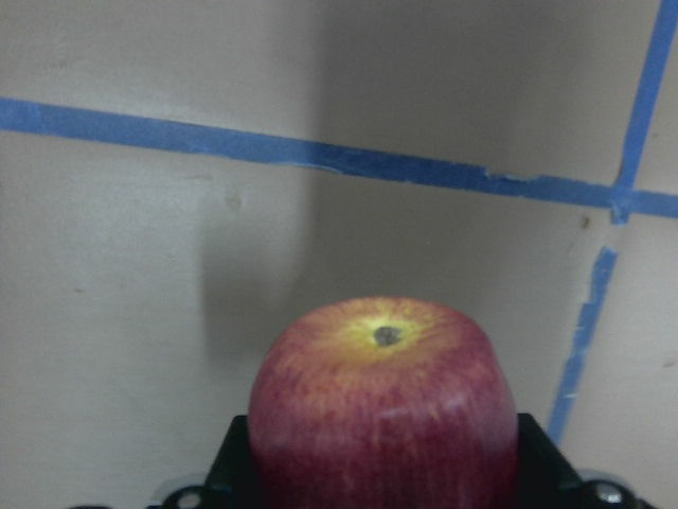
From this vantage point, how far off is the surface at (484, 413)? (in inches) Just the number. 5.0
Estimate how far the surface at (606, 174) lies from the surface at (484, 413) in the physical scene. (in inches) Just the number. 5.0
Less than 20 inches between the lens and the surface at (606, 174)? Answer yes or no. Yes
What is the distance between the camera and the surface at (403, 473)? (in inches) Just the number. 4.4
What distance is the surface at (385, 207) from the camera at? (in inches) Just the number. 7.4
How far away from the viewer does the surface at (386, 112) sit? (in inches) Just the number. 7.1
Identify the one closer to the camera: the surface at (50, 103) or the surface at (509, 70). surface at (50, 103)
